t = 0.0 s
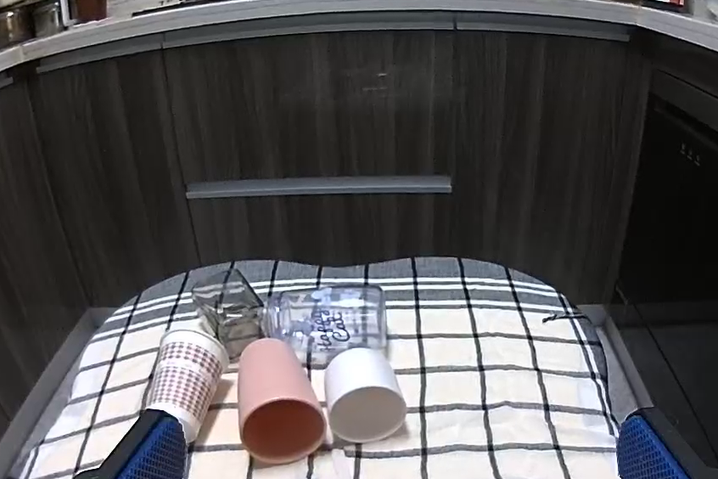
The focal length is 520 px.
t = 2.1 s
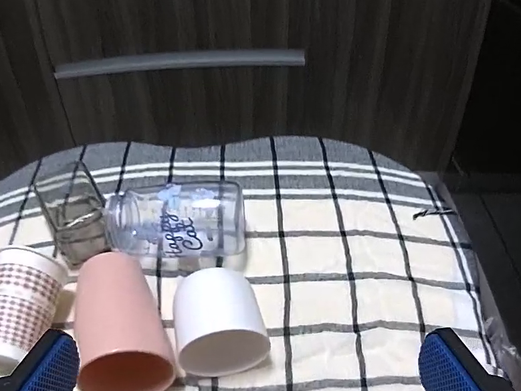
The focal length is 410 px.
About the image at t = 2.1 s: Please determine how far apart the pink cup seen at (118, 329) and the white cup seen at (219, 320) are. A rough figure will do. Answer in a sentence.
As the crow flies, the pink cup seen at (118, 329) to the white cup seen at (219, 320) is 0.07 m.
